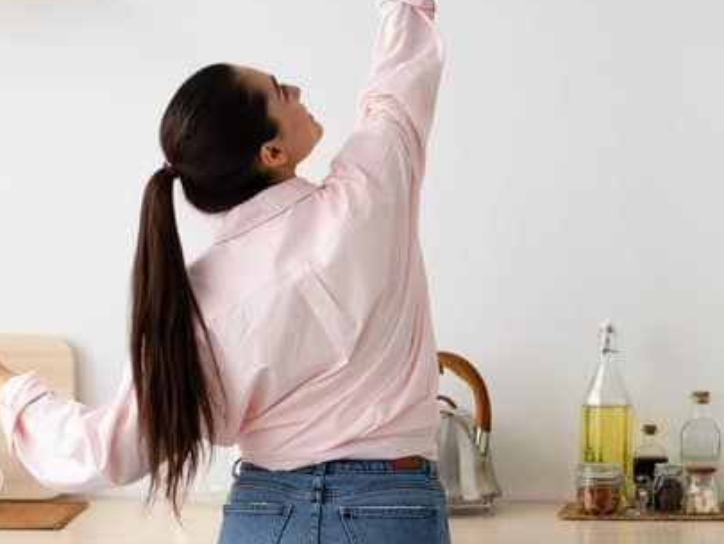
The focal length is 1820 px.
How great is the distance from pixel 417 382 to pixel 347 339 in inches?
6.0

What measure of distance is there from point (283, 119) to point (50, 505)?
1102mm

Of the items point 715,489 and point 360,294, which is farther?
point 715,489

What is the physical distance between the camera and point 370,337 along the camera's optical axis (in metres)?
2.38

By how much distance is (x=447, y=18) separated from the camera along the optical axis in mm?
3155

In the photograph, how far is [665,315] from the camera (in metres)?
3.16

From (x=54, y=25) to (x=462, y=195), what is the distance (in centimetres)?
78

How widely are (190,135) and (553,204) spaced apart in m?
1.03

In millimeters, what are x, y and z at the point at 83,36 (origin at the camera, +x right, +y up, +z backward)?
(-492, 415, -3229)

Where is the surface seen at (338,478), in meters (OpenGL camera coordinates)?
(-0.03, -0.27, -2.42)

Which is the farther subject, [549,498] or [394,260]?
[549,498]

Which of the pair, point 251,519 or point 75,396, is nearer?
point 251,519

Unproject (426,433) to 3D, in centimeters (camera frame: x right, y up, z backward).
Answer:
(9, -22, -248)

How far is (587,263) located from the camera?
317 centimetres

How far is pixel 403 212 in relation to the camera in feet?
7.91

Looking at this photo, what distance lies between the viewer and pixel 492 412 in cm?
319

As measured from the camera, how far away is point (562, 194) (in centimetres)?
316

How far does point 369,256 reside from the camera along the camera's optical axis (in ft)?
7.71

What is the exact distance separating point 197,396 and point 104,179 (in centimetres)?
100

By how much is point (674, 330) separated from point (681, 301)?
0.05 m

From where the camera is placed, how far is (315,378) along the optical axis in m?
2.39
